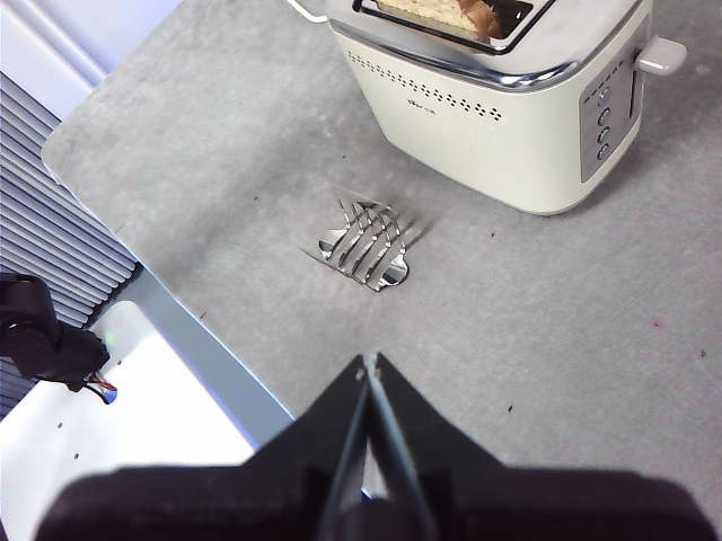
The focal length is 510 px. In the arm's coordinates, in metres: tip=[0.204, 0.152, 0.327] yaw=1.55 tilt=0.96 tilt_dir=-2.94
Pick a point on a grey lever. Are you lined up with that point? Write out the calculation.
Grey lever: pixel (662, 55)
Where the gripper would land, going straight down: (493, 523)
Error right in the picture ~ 0.160 m
Error up in the picture ~ 0.270 m
Picture right, in the arm's axes = (cos(yaw), sin(yaw)) = (cos(1.55), sin(1.55)) = (0.021, 1.000)
Picture up, in the arm's axes = (-sin(yaw), cos(yaw)) = (-1.000, 0.021)
Move = error right * picture right + error up * picture up = 0.160 * (0.021, 1.000) + 0.270 * (-1.000, 0.021) = (-0.267, 0.166) m
Goal = tip + move = (0.204, 0.152) + (-0.267, 0.166) = (-0.063, 0.318) m
Distance to move = sqrt((-0.267)**2 + 0.166**2) = 0.314 m
Lined up (within 0.02 m)? 0.314 >= 0.02, so no
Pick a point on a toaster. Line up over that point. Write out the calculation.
Toaster: pixel (525, 113)
Where the gripper would land, going straight down: (493, 523)
Error right in the picture ~ 0.064 m
Error up in the picture ~ 0.233 m
Picture right, in the arm's axes = (cos(yaw), sin(yaw)) = (cos(1.55), sin(1.55)) = (0.021, 1.000)
Picture up, in the arm's axes = (-sin(yaw), cos(yaw)) = (-1.000, 0.021)
Move = error right * picture right + error up * picture up = 0.064 * (0.021, 1.000) + 0.233 * (-1.000, 0.021) = (-0.232, 0.069) m
Goal = tip + move = (0.204, 0.152) + (-0.232, 0.069) = (-0.028, 0.221) m
Distance to move = sqrt((-0.232)**2 + 0.069**2) = 0.242 m
Lined up already (within 0.02 m)? 0.242 >= 0.02, so no
